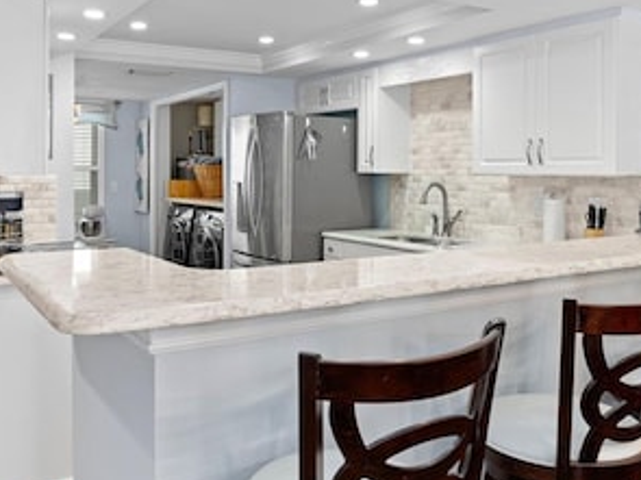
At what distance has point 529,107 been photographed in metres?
3.88

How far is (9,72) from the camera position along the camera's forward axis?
286cm

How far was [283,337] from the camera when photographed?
1.70 m

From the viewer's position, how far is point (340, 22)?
14.5 ft

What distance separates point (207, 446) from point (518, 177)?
10.9 feet

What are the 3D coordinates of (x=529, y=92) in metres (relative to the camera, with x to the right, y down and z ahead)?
(1.14, -0.82, 3.88)

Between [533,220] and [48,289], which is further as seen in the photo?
[533,220]

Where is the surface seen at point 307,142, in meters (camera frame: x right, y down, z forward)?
(-0.10, -0.75, 5.29)

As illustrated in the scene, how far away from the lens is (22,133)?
9.52 ft

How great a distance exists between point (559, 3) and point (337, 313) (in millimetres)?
2278

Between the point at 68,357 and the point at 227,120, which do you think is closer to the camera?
the point at 68,357

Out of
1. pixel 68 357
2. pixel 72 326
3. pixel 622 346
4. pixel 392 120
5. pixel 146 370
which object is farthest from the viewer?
pixel 392 120

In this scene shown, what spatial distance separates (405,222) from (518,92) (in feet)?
5.67

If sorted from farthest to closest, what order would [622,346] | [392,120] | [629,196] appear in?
[392,120] → [629,196] → [622,346]

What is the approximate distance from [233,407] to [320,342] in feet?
0.87

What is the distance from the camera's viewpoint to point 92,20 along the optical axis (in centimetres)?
355

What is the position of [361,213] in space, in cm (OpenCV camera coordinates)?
(32, -22, 566)

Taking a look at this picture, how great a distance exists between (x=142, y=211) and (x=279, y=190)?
150 inches

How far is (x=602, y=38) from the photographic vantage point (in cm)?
347

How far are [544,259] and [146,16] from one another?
2.99m

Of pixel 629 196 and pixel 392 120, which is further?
pixel 392 120

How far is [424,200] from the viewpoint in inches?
205

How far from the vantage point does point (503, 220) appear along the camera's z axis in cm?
458
